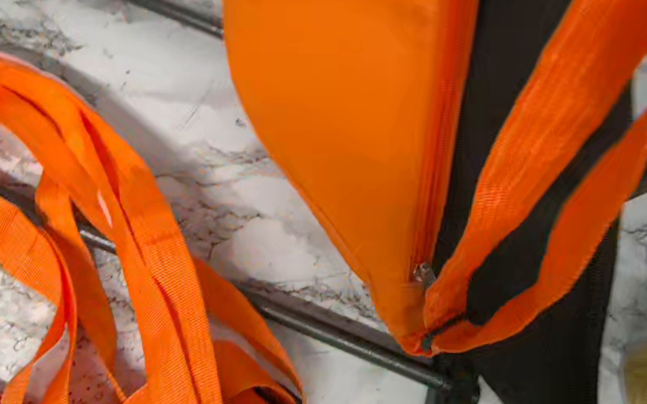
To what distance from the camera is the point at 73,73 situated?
409 mm

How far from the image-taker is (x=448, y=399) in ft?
1.240

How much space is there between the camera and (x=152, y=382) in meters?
0.289

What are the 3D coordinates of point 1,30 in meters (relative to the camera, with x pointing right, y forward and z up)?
(-0.269, 0.406, 0.133)

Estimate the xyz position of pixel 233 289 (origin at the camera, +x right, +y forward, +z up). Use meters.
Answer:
(-0.063, 0.356, -0.054)

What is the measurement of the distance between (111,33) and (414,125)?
320mm

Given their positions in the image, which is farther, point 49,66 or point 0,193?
point 49,66

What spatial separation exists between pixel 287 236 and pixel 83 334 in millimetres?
157

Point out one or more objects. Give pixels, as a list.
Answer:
- black bag (546, 22)

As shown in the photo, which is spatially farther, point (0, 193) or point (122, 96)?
point (122, 96)

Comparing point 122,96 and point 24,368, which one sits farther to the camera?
point 122,96

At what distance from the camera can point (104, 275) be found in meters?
0.361

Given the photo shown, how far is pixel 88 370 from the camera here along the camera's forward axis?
1.091ft

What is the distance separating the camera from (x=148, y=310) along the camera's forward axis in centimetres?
30.8

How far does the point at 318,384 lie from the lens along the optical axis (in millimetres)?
376

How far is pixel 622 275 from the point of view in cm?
46.3

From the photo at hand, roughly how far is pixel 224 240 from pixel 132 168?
87 millimetres

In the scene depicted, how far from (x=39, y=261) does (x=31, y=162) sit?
7.6 centimetres
